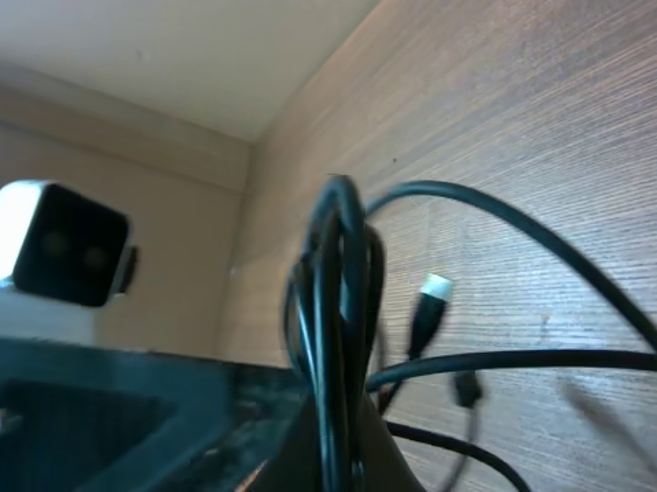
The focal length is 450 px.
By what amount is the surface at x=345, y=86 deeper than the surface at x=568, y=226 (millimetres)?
315 mm.

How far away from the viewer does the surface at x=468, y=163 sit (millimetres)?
314 mm.

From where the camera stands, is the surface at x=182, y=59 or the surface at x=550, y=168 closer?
The surface at x=550, y=168.

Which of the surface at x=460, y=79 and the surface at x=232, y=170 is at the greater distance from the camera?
The surface at x=232, y=170.

